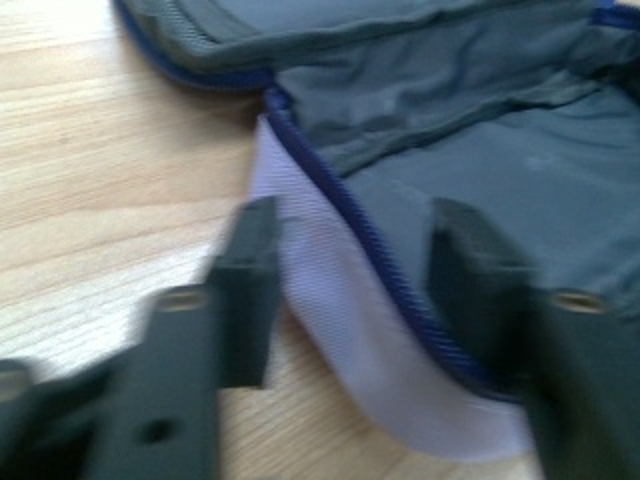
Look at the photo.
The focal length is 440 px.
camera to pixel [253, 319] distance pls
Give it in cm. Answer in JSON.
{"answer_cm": 7.8}

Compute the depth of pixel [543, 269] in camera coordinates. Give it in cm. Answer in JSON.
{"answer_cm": 15.1}

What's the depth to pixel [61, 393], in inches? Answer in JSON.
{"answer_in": 2.5}

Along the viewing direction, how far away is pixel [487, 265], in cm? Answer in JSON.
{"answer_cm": 7.8}

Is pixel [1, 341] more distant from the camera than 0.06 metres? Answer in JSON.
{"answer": true}

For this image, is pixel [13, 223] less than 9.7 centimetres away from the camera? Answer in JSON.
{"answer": false}

